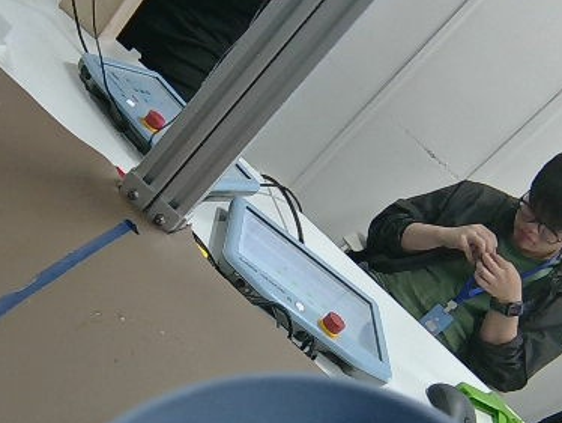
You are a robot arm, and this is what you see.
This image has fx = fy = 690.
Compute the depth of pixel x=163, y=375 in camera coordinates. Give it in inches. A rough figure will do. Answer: approximately 19 in
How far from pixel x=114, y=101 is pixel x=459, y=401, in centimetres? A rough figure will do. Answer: approximately 68 cm
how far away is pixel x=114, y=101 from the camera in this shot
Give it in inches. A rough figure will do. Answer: approximately 39 in
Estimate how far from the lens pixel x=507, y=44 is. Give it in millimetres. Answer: approximately 2364 mm
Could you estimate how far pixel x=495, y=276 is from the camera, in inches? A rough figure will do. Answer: approximately 66 in
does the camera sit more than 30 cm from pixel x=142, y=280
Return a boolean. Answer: true
